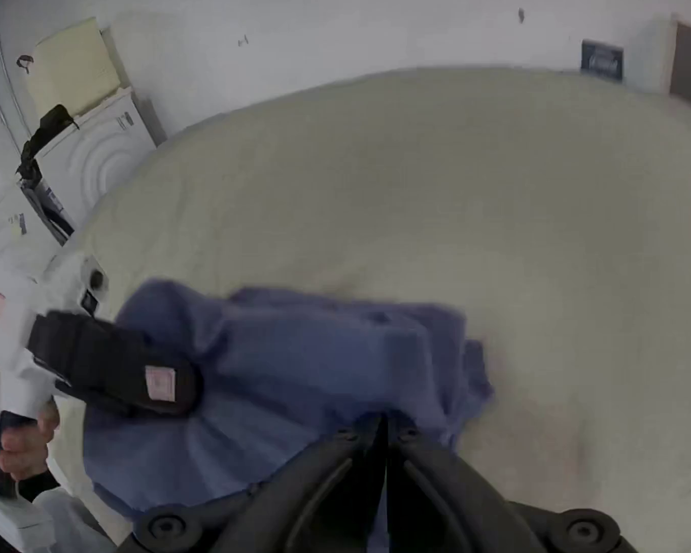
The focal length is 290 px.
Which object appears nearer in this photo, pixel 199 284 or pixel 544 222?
pixel 544 222

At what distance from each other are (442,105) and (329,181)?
0.282 m

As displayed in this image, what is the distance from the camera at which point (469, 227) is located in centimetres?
21.2

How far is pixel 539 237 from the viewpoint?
18.8 cm

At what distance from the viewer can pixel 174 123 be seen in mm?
1168

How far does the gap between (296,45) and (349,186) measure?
3.088 ft

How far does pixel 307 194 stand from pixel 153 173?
67.2cm

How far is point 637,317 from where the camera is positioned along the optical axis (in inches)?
4.84

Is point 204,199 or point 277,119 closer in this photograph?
point 204,199

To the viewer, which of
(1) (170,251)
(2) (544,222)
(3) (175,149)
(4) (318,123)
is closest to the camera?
(2) (544,222)

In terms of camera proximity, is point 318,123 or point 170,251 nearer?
point 170,251

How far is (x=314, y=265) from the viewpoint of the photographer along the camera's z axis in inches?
8.93

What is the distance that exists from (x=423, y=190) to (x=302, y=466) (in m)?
0.244

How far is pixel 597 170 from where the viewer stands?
0.219m

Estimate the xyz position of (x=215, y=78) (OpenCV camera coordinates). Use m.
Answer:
(-0.574, -0.828, 0.972)

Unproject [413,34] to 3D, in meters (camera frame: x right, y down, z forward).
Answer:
(0.192, -0.805, 0.719)

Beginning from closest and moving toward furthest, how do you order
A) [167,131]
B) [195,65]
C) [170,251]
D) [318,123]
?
[170,251] → [318,123] → [195,65] → [167,131]

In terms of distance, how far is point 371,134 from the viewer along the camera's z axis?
1.235ft

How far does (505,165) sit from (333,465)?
303 mm

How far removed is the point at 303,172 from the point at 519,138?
0.274 m

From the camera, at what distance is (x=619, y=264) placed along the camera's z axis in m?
0.150

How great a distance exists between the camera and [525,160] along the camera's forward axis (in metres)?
0.253

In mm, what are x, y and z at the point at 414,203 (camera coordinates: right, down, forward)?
(60, -65, 245)
